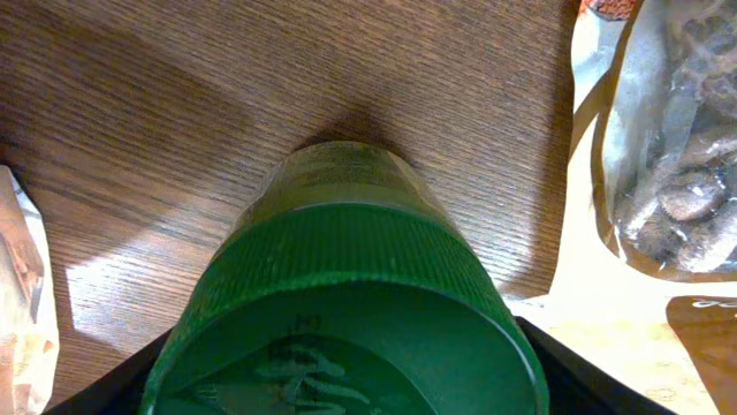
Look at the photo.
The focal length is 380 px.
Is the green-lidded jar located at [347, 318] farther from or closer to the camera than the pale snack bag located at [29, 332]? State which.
closer

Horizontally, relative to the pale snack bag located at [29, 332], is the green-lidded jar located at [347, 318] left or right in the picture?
right

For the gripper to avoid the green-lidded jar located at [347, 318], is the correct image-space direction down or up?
down

